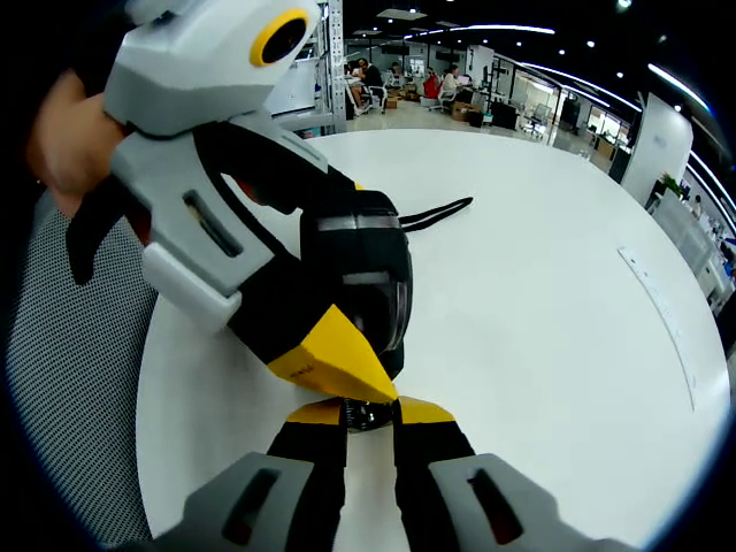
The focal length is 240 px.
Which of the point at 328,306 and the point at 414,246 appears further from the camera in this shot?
the point at 414,246

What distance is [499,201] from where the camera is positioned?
0.256m

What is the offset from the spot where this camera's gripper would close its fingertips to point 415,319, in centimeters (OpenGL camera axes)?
(2.5, 3.9, -3.0)

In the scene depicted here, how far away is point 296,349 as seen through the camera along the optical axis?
0.221ft

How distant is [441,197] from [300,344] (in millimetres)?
242

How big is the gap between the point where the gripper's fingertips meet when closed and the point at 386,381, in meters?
0.047

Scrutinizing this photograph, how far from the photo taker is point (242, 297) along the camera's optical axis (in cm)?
6.3

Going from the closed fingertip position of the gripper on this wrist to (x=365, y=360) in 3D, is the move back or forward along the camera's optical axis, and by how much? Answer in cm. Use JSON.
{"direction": "back", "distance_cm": 4.7}

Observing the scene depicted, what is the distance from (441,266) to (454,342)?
0.215 ft

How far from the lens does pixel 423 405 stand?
0.296 feet

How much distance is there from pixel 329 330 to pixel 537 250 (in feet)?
0.740

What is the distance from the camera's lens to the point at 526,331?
5.75 inches

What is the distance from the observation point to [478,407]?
0.116 meters

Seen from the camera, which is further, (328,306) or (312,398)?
(312,398)

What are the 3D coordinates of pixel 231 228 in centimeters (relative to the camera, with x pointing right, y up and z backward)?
(-4.3, 1.7, -6.5)

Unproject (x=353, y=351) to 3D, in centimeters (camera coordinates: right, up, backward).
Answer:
(-0.6, -2.1, -7.6)

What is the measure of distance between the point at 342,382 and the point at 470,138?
56.0 centimetres

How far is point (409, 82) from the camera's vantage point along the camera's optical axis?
12.461ft

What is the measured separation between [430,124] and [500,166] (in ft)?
11.169

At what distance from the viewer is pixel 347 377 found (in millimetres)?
76

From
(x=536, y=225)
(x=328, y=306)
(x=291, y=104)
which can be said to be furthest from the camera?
(x=291, y=104)

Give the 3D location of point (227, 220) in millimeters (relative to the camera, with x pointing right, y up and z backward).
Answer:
(-45, 20, -65)

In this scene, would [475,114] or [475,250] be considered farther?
[475,114]

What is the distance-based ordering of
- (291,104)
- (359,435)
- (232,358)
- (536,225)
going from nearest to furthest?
1. (359,435)
2. (232,358)
3. (536,225)
4. (291,104)

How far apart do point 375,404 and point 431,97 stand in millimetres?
4956

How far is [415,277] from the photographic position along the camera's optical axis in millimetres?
178

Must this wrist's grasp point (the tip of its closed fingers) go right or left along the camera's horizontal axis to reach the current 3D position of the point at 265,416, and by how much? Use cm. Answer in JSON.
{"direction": "left", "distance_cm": 6.5}
